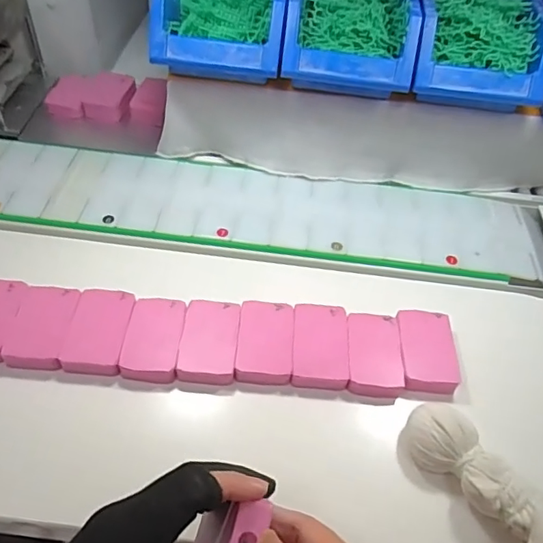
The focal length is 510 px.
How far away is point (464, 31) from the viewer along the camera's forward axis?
490 millimetres

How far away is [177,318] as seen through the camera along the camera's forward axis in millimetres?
432

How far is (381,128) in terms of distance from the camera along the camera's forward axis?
1.792 ft

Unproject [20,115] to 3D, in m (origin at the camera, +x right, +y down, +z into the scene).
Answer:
(-0.309, -0.192, 0.627)

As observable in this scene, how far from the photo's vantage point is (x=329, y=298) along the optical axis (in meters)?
0.458

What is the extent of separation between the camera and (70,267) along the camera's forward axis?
457 mm

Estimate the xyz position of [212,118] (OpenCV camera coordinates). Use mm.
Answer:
(-65, -166, 556)

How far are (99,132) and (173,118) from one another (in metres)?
0.134

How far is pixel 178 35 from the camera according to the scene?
0.484 metres

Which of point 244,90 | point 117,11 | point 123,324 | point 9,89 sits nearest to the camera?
point 123,324

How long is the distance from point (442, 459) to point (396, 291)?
161mm

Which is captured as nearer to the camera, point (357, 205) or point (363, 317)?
point (363, 317)

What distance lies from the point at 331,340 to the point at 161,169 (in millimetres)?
278

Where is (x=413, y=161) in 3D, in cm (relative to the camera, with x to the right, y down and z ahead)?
(15.9, -12.3, 57.5)

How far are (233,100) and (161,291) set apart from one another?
226 millimetres

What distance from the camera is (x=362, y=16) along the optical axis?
0.494 meters

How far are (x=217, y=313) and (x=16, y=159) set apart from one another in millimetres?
307

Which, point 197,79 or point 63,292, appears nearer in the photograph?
point 63,292

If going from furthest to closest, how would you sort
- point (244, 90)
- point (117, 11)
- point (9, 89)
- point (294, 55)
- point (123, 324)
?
point (117, 11) > point (9, 89) > point (244, 90) > point (294, 55) > point (123, 324)

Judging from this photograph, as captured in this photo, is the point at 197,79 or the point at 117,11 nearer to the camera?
the point at 197,79

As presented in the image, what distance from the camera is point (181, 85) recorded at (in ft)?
1.745

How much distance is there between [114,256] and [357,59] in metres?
0.293

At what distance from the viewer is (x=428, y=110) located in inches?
20.85
